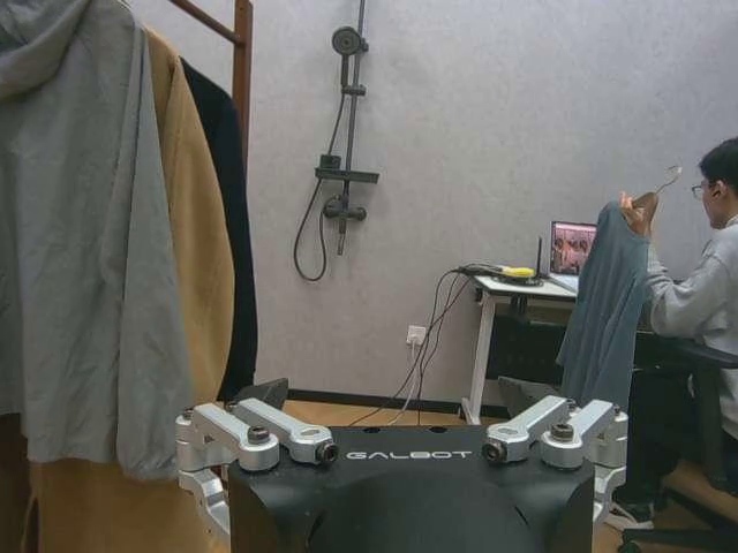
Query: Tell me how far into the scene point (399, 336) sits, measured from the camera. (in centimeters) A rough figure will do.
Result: 220 centimeters
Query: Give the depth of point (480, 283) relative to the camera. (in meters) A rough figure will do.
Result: 1.77 meters
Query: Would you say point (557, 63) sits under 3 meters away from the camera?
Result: yes
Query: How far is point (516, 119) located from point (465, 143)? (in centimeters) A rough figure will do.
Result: 25 centimeters
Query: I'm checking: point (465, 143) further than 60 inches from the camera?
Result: yes
